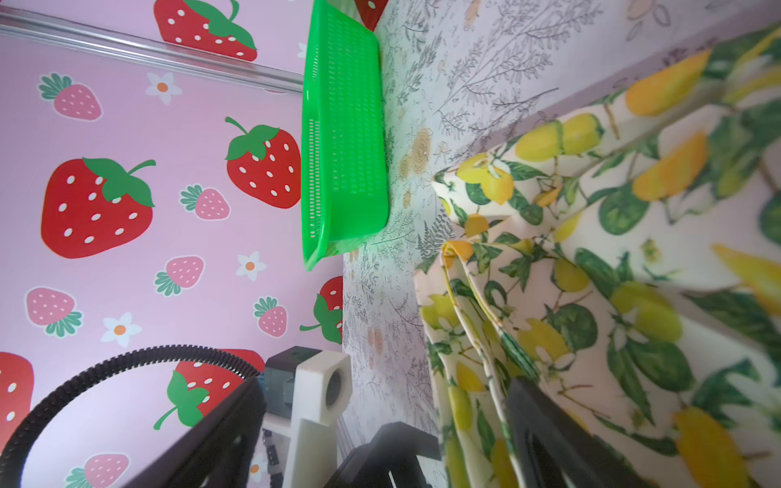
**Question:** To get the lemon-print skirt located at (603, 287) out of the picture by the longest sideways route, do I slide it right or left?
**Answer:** left

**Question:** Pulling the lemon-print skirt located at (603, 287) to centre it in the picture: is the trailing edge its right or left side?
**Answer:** right

